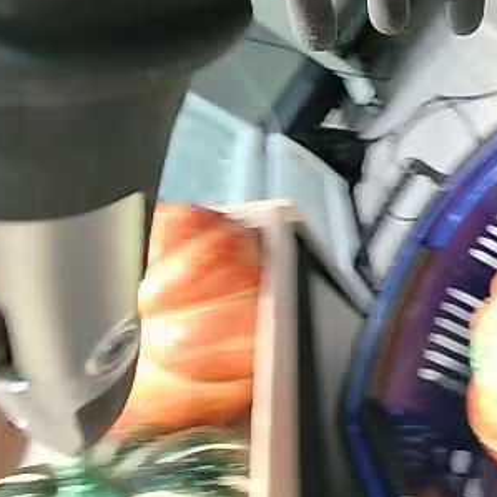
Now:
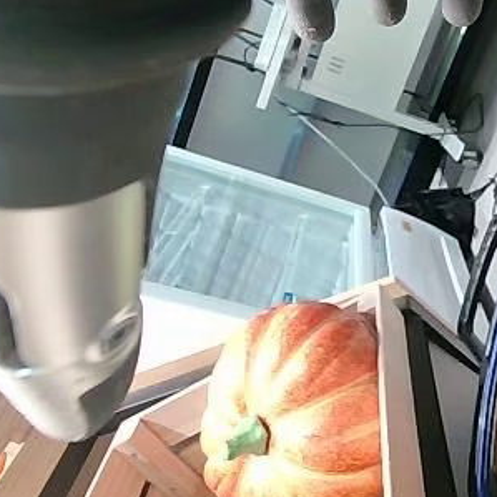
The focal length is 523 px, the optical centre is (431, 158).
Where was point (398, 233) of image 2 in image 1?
[288, 161]
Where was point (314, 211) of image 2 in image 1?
[195, 119]
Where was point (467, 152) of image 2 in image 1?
[374, 98]
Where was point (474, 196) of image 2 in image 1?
[367, 144]
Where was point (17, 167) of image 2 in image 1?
on the gripper
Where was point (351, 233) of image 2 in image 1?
[236, 149]
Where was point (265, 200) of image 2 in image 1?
hidden
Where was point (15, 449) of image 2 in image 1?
out of view
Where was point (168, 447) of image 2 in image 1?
out of view
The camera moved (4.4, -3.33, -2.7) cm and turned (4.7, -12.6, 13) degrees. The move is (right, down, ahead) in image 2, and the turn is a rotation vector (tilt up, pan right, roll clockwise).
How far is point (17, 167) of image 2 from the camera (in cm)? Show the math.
In image 1: it moves with the camera, so can't triangulate
Depth ≈ 6.6 cm
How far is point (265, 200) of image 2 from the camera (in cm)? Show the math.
In image 1: hidden, so can't triangulate
Depth ≈ 145.7 cm
